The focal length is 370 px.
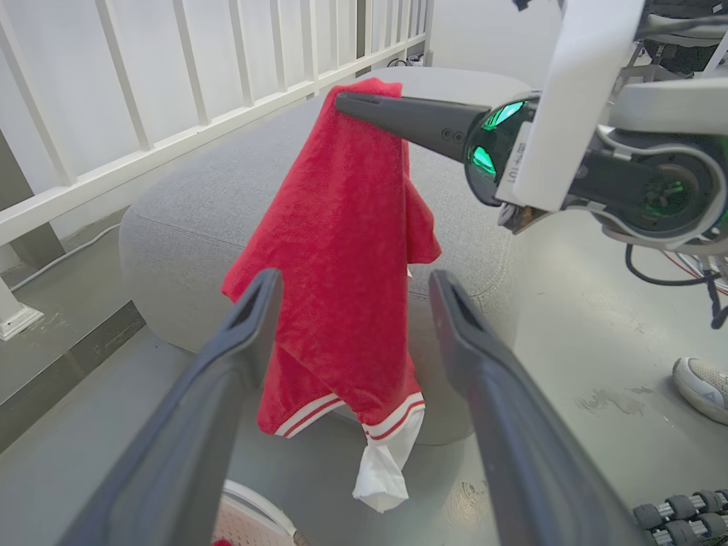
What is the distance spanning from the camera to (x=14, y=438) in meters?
0.517

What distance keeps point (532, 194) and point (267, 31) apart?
51.52 inches

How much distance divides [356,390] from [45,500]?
0.527 metres

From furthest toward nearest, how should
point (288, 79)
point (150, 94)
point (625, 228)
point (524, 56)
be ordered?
point (524, 56) → point (288, 79) → point (150, 94) → point (625, 228)

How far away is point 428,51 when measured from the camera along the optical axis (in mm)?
2527

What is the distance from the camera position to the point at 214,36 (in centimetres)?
95.8

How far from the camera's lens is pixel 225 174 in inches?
19.66

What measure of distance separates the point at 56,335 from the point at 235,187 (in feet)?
1.438

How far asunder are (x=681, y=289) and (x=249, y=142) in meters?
1.036

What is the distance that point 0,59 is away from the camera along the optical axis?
0.622 m

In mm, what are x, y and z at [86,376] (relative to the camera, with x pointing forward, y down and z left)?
(617, 183, 487)

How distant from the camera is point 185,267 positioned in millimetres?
442

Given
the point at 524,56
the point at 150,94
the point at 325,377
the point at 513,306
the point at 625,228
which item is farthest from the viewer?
the point at 524,56

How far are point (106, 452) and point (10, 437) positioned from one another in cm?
15.5

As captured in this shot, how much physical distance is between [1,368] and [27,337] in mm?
66

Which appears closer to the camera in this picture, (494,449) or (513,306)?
(494,449)

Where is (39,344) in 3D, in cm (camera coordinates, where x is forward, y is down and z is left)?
(57.8, 12.2, 54.5)

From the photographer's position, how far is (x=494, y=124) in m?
0.164

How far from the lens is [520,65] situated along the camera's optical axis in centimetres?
229.2

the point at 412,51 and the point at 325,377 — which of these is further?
the point at 412,51

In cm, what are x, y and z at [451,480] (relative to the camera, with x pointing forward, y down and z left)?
(54.0, 29.7, -12.5)

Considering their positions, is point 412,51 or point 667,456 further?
point 412,51

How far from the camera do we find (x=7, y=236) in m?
0.553
